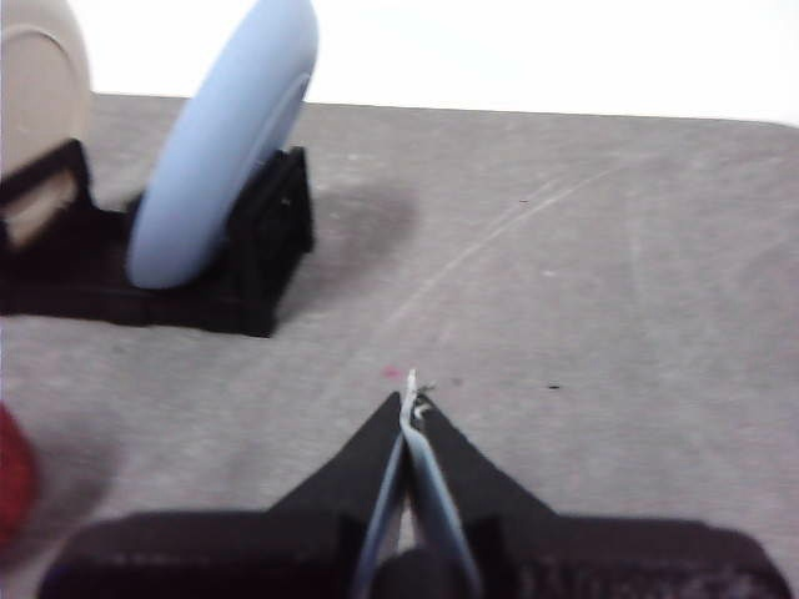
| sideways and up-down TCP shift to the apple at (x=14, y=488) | 16 cm to the left and 8 cm down |
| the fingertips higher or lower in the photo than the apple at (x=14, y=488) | higher |
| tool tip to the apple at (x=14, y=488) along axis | 7 cm |
